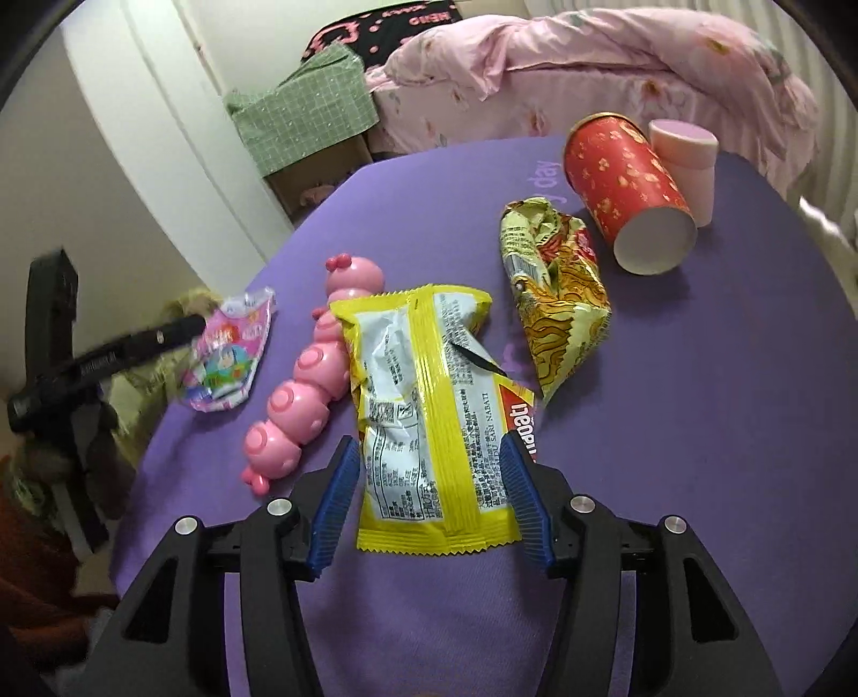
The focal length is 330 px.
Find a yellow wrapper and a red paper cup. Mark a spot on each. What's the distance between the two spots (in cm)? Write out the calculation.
Yellow wrapper: pixel (433, 415), depth ~ 12.1 cm
Red paper cup: pixel (638, 209), depth ~ 11.8 cm
Gap in the image plane ~ 13.0 cm
Depth gap = 12.1 - 11.8 = 0.3 cm
Total distance = sqrt(gap in the image plane**2 + depth gap**2) = sqrt(13.0**2 + 0.3**2) = 13.0 cm
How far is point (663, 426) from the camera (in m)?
0.107
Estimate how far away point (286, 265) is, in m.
0.299
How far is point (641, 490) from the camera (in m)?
0.097
